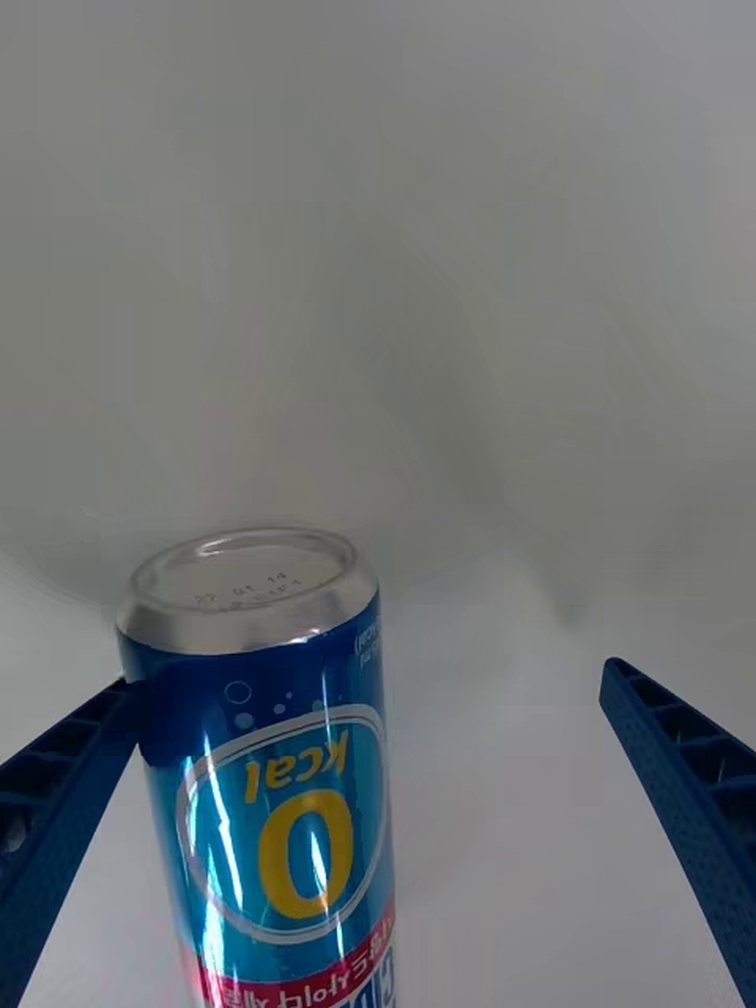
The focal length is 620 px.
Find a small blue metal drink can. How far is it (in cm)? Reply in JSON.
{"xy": [263, 744], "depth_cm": 10.9}
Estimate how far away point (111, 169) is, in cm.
12.9
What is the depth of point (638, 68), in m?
0.120
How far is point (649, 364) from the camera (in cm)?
13.6
